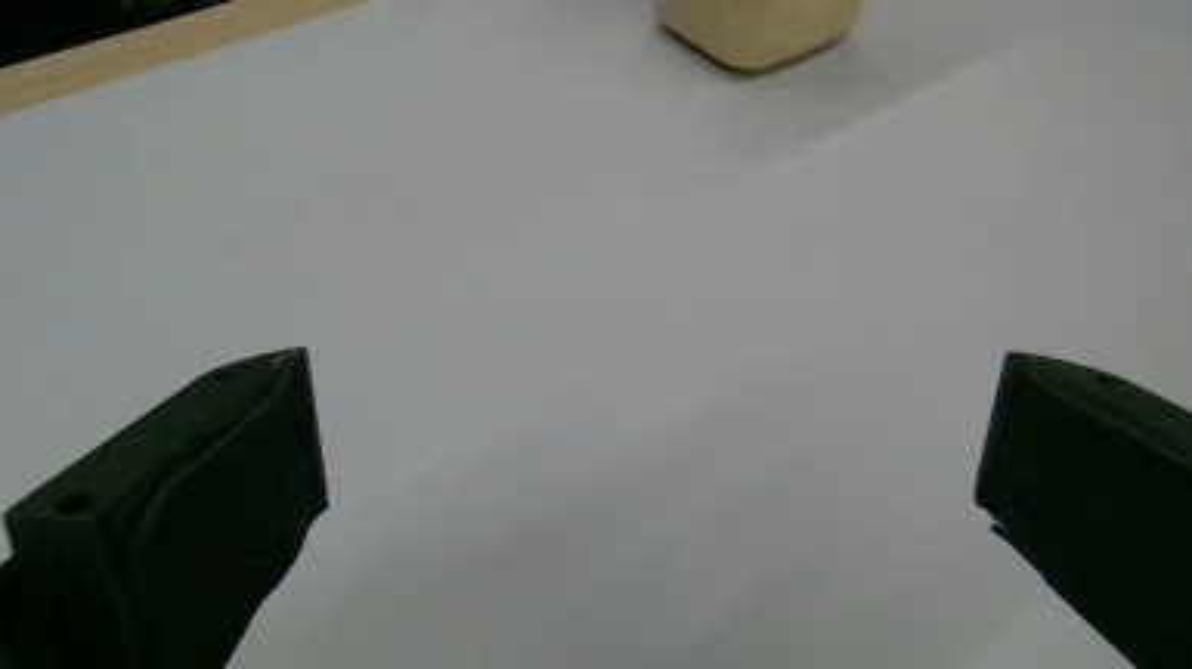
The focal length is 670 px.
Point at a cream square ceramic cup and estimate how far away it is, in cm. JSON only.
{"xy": [750, 32], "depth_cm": 29.4}
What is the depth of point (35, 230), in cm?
26.5
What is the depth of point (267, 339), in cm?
23.0
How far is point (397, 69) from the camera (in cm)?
32.8
